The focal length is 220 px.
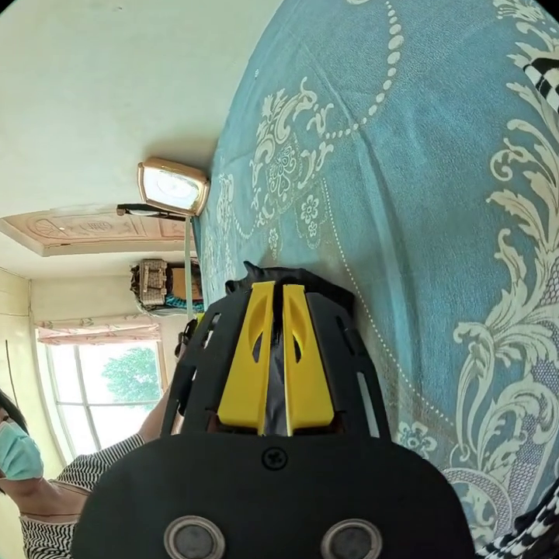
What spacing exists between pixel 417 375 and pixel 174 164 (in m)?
1.226

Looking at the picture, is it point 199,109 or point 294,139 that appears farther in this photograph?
point 199,109

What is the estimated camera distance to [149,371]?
10.254 ft

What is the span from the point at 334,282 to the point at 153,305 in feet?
9.982

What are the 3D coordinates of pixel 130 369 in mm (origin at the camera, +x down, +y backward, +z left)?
(1504, -2985, 2559)

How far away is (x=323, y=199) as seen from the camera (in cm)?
26.3

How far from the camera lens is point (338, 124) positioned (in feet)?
0.738

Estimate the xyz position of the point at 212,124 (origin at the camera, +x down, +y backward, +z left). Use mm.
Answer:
(-675, -784, 285)

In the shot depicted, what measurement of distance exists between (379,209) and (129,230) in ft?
7.882

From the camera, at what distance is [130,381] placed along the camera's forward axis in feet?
9.716

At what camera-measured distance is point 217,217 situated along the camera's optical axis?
89.2cm

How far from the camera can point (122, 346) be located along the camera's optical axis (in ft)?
9.732

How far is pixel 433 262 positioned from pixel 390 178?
0.276 ft

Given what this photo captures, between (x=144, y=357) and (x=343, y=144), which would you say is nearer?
(x=343, y=144)

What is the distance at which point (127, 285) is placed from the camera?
299.9 centimetres

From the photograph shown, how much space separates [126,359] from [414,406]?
4.106 metres

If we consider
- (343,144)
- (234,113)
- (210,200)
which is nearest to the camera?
(343,144)

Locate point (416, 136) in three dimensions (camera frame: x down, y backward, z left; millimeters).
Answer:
(-120, -138, -114)

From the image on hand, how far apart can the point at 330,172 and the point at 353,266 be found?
0.400 ft

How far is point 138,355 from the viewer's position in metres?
3.076

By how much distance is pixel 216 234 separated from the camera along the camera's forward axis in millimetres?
937

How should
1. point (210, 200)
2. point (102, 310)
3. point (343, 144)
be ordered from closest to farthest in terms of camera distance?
1. point (343, 144)
2. point (210, 200)
3. point (102, 310)

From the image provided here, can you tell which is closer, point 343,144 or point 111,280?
point 343,144
